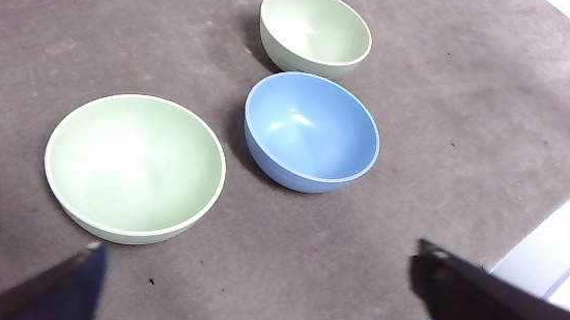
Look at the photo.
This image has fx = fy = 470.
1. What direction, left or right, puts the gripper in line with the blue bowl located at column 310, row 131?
right
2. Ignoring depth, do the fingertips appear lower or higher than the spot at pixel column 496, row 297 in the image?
higher
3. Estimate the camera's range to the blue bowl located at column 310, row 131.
~510 mm
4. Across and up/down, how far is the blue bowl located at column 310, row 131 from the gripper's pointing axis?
53 mm to the right and 75 mm down
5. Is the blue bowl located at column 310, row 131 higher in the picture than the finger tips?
yes
